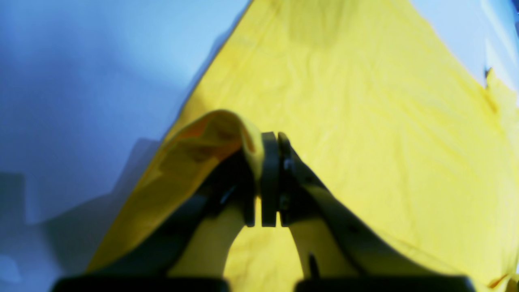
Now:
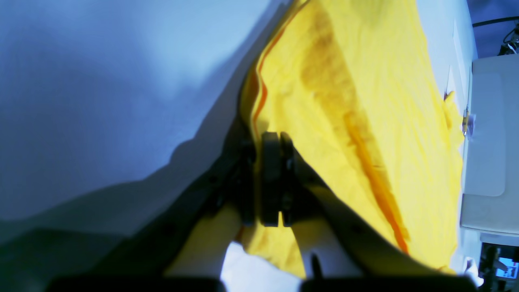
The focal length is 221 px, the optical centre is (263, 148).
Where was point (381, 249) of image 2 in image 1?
on the gripper
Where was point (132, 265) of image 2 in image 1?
on the gripper
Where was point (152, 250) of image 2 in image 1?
on the gripper
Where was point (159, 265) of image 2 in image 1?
on the gripper
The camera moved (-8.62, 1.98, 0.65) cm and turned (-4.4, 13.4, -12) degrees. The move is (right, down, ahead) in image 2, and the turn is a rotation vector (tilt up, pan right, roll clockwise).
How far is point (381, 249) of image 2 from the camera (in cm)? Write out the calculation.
Match in image 1: it moves with the camera, so can't triangulate
Depth: about 5.6 cm
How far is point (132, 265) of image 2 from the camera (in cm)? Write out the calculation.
Match in image 1: it moves with the camera, so can't triangulate
Depth: about 5.1 cm
